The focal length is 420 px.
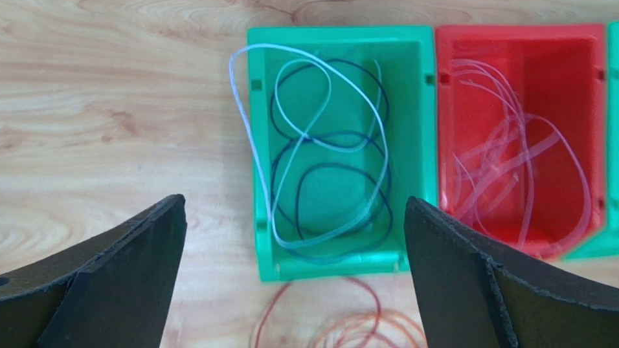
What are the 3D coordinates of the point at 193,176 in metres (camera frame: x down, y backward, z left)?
(0.002, -0.338, 0.094)

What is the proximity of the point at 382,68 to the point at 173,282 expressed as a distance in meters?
0.256

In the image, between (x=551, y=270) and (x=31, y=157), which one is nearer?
(x=551, y=270)

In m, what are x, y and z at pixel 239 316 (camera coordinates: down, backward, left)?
(0.119, -0.354, 0.058)

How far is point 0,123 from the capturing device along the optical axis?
31.5cm

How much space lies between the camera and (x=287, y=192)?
34.5 centimetres

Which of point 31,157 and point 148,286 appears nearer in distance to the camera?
point 148,286

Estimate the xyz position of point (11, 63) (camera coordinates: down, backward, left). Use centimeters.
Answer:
(-8.6, -31.1, 23.0)

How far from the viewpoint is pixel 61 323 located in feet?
0.231

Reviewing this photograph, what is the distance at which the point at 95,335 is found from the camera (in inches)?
3.26

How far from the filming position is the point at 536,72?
340 millimetres

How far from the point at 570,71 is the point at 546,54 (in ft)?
0.104

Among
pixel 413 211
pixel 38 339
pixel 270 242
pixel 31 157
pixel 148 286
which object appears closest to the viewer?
pixel 38 339

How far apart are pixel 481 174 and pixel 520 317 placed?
0.308 m

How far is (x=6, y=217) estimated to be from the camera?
32.3cm

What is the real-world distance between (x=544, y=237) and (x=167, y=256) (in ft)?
1.021

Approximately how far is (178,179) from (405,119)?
0.183 m

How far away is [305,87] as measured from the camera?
1.108ft

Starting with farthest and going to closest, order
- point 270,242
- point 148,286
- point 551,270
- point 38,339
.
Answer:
point 270,242
point 148,286
point 551,270
point 38,339

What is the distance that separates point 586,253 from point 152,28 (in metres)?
0.386

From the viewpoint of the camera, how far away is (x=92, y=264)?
8.4 centimetres

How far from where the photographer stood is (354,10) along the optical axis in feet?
1.111

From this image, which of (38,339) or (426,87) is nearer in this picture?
(38,339)
